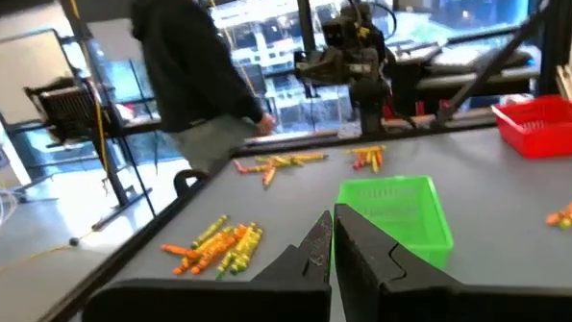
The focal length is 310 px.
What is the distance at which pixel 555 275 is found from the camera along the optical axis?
0.914ft

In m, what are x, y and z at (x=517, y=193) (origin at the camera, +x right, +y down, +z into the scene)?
(0.317, 0.045, 0.412)

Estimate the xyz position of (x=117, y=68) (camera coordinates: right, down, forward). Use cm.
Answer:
(-188.4, -103.3, 353.3)

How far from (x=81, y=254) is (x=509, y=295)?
273.9cm

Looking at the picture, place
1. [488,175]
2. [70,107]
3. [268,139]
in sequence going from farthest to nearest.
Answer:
1. [70,107]
2. [268,139]
3. [488,175]

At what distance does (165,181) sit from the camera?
3428 millimetres

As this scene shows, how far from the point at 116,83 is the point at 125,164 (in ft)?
3.31

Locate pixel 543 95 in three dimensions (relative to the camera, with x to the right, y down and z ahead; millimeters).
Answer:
(527, -134, 616)

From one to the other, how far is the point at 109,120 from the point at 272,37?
1853mm

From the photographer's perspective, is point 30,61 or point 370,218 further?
point 30,61

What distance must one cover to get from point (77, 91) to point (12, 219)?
207.3 cm

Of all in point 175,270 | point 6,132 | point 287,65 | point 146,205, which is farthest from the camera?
point 6,132

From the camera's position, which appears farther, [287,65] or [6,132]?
[6,132]

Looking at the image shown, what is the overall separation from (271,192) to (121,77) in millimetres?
3643

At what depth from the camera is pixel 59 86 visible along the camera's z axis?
211.5 centimetres

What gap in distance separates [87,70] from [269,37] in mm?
1925

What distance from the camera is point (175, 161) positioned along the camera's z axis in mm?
3921

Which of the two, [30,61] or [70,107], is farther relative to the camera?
[30,61]

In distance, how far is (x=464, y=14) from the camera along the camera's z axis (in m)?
2.97

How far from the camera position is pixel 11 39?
3363 mm

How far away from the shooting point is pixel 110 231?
2.51 m

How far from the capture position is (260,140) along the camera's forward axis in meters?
0.88

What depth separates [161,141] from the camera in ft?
12.51
